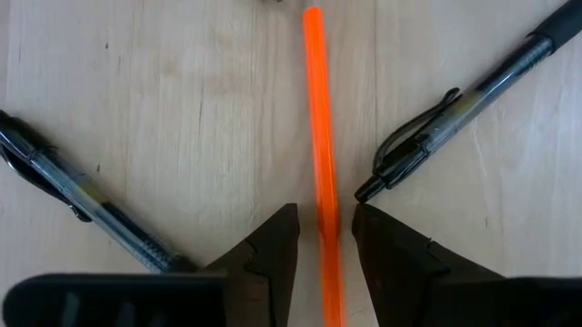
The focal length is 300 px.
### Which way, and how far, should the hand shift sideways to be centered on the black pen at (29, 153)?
Something like 9.4 centimeters left.

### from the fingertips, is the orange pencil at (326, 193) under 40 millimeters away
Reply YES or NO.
YES

